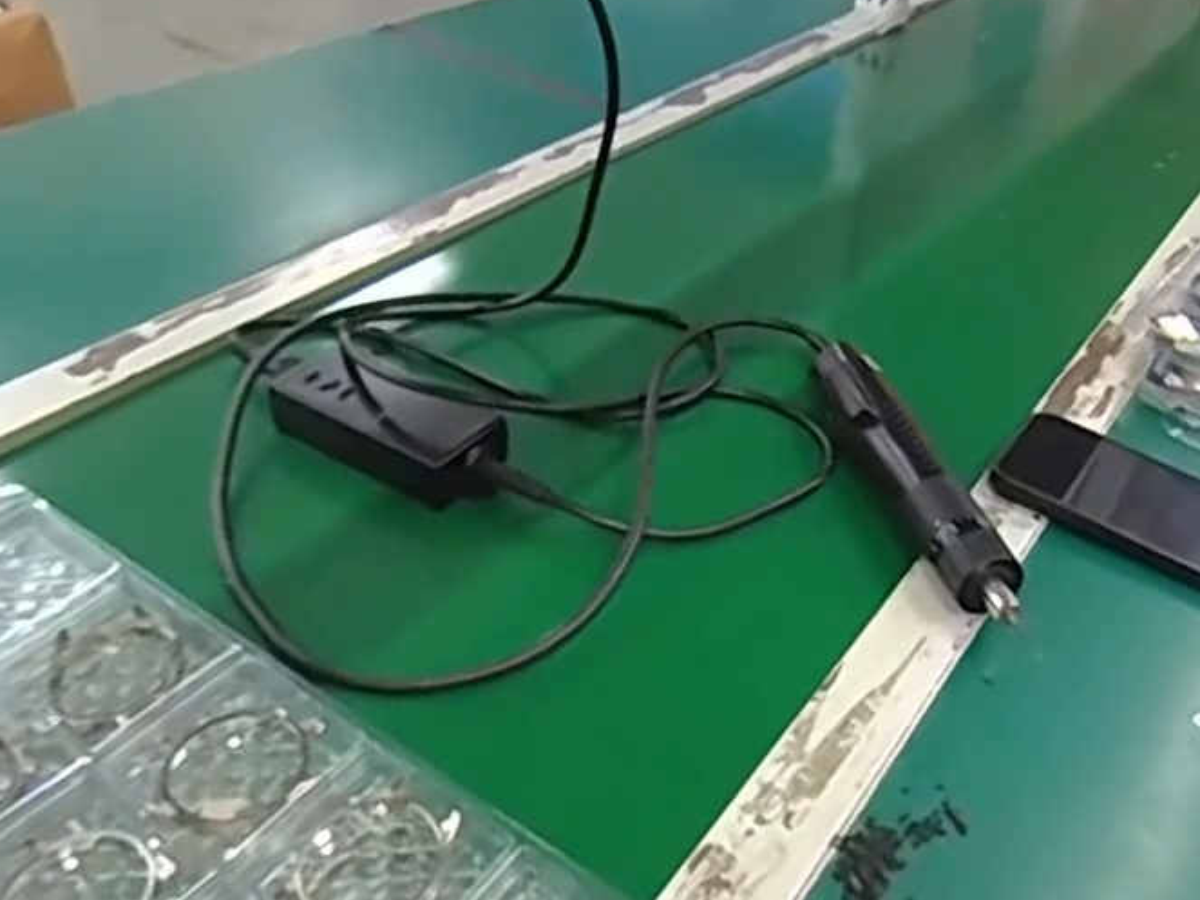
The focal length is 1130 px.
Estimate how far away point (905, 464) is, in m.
0.561
